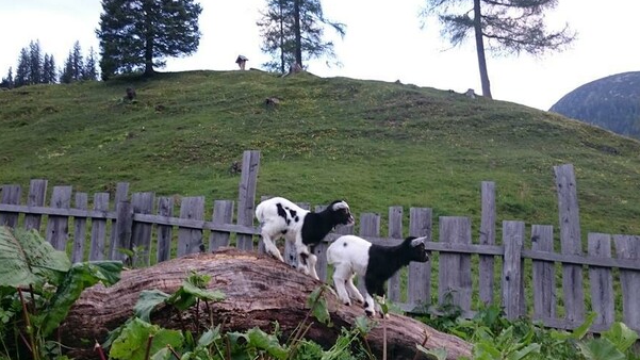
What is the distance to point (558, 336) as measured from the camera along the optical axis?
174 centimetres

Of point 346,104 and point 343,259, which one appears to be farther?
point 346,104

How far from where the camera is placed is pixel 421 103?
24814 mm

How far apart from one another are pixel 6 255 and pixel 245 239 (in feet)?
17.8

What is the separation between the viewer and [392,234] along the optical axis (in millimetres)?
6890

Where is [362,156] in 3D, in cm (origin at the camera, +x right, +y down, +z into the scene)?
(144, -81, 1790)

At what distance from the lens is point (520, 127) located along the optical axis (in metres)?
21.3

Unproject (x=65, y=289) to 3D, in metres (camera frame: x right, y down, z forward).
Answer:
(-0.98, 0.42, 2.05)

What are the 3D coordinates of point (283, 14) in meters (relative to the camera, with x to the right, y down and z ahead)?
(-2.74, -12.54, 40.29)

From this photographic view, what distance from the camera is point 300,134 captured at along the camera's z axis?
20590mm

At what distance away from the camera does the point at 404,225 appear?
1206 cm

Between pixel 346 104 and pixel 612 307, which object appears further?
pixel 346 104

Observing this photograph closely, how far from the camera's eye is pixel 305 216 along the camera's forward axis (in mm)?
4320

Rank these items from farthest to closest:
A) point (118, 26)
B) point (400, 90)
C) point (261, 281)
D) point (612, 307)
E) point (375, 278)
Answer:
point (118, 26)
point (400, 90)
point (612, 307)
point (375, 278)
point (261, 281)

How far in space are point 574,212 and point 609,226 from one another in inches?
281

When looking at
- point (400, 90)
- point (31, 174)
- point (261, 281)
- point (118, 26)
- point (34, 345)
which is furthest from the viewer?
point (118, 26)

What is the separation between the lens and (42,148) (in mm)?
21700

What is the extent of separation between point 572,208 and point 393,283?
7.98 ft

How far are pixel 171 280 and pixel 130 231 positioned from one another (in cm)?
531

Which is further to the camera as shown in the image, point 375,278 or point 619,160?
point 619,160

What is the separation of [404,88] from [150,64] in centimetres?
1909

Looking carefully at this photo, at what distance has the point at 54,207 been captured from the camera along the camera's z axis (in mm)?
8462

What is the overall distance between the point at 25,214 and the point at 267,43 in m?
34.6
